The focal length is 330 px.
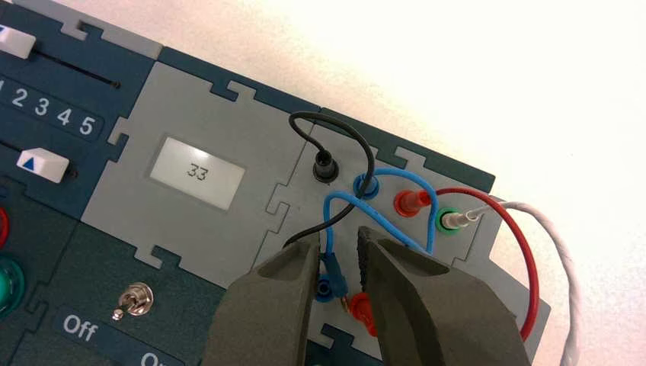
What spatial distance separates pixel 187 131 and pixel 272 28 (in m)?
0.15

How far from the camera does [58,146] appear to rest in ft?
0.61

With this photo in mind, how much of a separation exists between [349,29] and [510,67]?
0.457 feet

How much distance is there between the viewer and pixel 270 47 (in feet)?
0.92

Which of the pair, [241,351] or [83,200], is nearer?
[241,351]

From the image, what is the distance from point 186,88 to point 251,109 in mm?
41

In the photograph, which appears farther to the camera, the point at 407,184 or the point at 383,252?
the point at 407,184

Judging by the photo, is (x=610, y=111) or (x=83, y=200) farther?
(x=610, y=111)

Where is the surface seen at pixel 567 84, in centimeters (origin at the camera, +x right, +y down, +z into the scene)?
(20.4, -8.0, 26.5)

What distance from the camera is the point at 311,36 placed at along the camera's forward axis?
0.916 ft

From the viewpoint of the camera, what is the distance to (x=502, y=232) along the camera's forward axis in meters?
0.25

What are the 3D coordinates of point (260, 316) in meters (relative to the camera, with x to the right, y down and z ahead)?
(-0.013, 0.030, 0.071)

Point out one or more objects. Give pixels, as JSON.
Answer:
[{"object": "blue wire", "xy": [382, 219]}]

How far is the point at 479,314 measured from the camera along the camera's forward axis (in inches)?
2.83

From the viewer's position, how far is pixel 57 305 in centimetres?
17.6

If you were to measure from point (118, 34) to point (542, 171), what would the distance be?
316 millimetres

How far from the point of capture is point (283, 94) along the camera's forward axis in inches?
7.17

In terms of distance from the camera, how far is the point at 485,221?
0.17 meters
